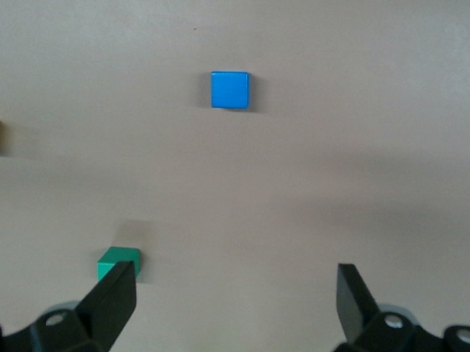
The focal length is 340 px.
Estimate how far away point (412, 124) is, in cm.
53.0
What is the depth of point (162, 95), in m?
0.520
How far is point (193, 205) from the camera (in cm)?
56.1
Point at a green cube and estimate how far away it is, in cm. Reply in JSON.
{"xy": [115, 254], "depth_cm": 56.0}
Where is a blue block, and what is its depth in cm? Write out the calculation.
Location: (229, 86)
Endpoints: (211, 90), (248, 90)
Apparent size = 248 - 211 = 37 px
Actual size ~ 4.9 cm
Depth = focal length * actual size / apparent size = 340 * 4.9 / 37 = 45.0 cm
